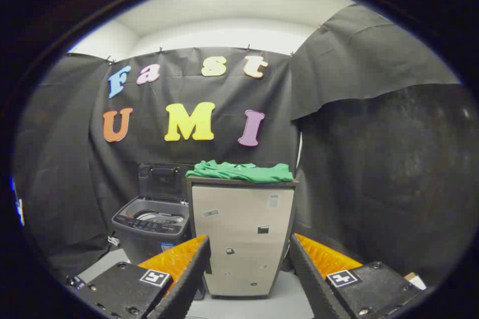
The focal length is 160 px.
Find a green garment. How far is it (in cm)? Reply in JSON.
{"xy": [225, 170], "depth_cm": 57.2}
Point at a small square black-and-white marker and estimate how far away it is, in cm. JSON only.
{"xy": [342, 278], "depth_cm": 6.2}
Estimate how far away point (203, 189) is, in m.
0.521
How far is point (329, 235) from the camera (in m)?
0.788
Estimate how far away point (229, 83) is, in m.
1.018
